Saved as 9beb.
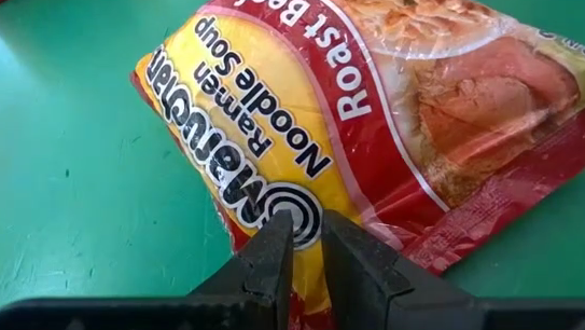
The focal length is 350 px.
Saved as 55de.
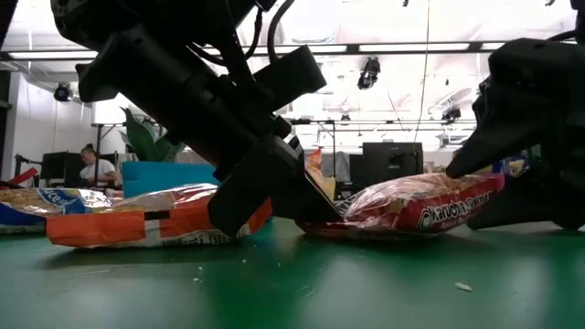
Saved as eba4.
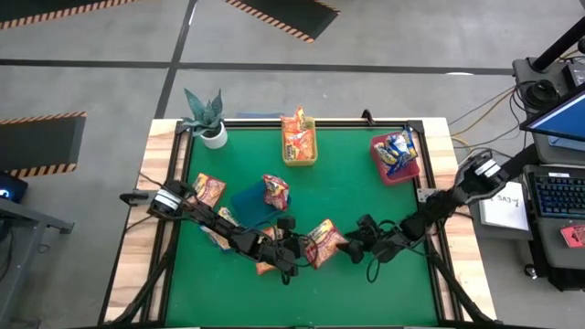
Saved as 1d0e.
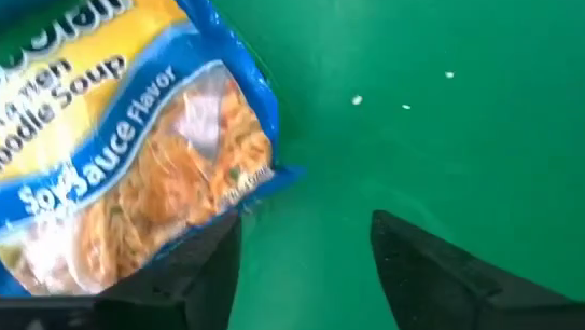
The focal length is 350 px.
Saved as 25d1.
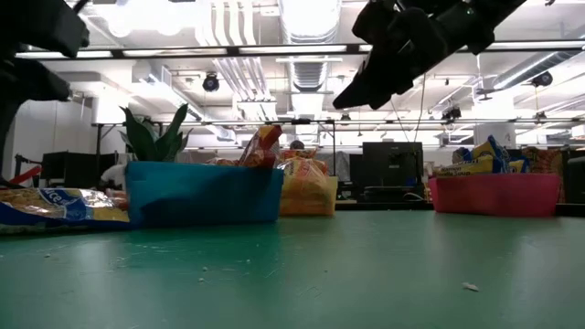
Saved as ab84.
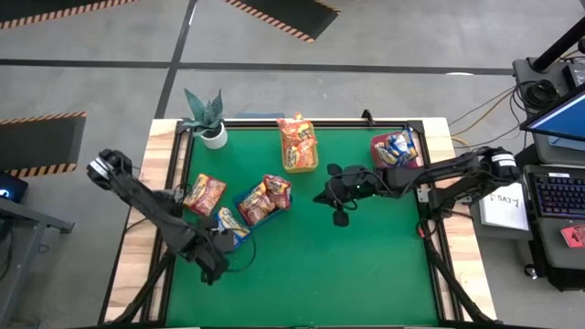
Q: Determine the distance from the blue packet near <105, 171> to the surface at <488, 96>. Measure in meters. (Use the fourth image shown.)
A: 0.170 meters
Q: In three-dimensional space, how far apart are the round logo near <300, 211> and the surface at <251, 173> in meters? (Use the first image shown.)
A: 0.019 meters
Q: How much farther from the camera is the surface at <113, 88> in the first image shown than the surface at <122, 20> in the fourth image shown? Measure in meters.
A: 0.074 meters
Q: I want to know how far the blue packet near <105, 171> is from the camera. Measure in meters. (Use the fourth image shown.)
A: 0.130 meters
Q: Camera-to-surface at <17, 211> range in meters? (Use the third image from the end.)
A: 0.125 meters
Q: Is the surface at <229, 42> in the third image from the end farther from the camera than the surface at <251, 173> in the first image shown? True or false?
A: true
